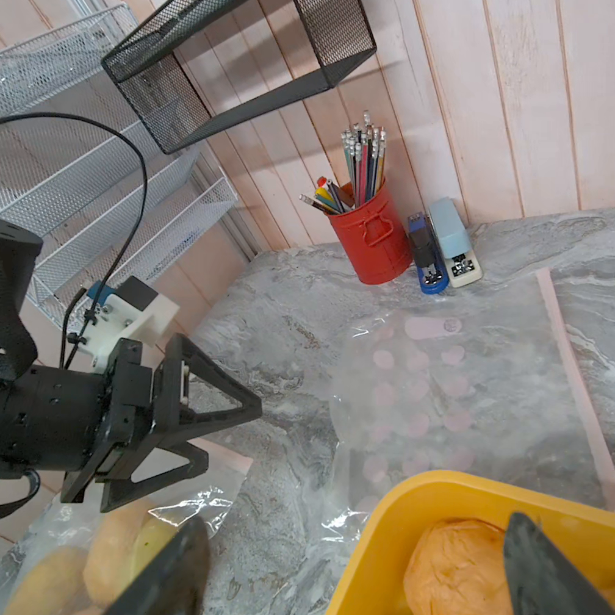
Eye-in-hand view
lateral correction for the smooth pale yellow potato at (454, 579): right
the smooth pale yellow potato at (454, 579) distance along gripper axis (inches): 3
